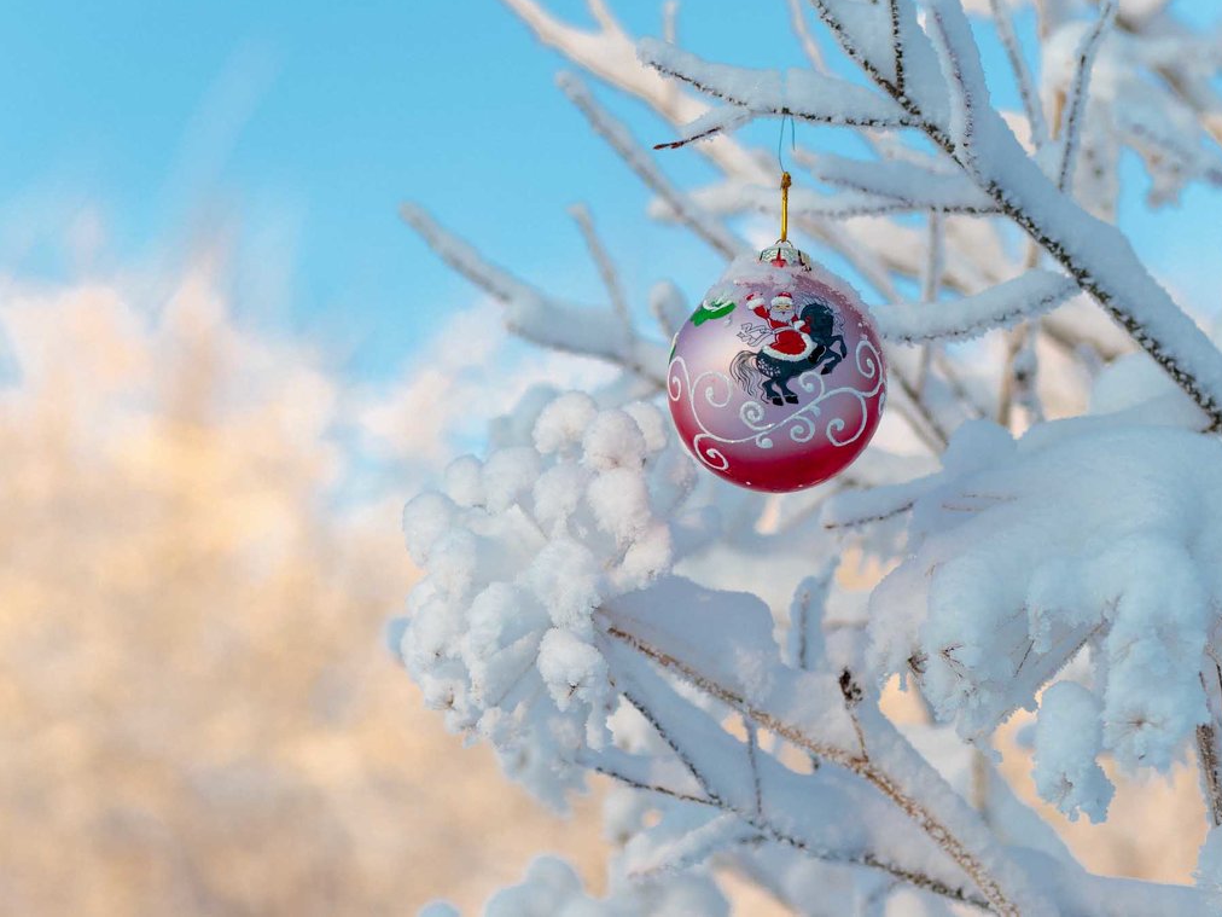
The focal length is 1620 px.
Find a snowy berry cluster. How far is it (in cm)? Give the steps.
Location: (536, 578)
Edges: (484, 737), (594, 401)
Size in pixels = sqrt((594 - 484)^2 + (737 - 401)^2) = 354 px
True size ≈ 11.7 cm
Distance = focal length * true size / size in pixels = 1620 * 11.7 / 354 = 53.5 cm
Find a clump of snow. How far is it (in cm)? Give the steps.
Location: (1071, 752)
Edges: (1062, 682), (1077, 819)
Size in pixels = sqrt((1077 - 1062)^2 + (819 - 682)^2) = 138 px
True size ≈ 4.1 cm
Distance = focal length * true size / size in pixels = 1620 * 4.1 / 138 = 48.1 cm
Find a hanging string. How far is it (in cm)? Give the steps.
Location: (786, 181)
Edges: (781, 114), (802, 265)
Size in pixels = sqrt((802 - 781)^2 + (265 - 114)^2) = 152 px
True size ≈ 5.5 cm
Distance = focal length * true size / size in pixels = 1620 * 5.5 / 152 = 58.6 cm
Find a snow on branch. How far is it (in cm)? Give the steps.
Location: (772, 92)
Edges: (641, 61), (911, 119)
Size in pixels = sqrt((911 - 641)^2 + (119 - 61)^2) = 276 px
True size ≈ 8.3 cm
Distance = focal length * true size / size in pixels = 1620 * 8.3 / 276 = 48.7 cm
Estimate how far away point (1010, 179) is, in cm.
48.3
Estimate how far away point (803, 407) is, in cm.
53.7
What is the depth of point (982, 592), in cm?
50.1
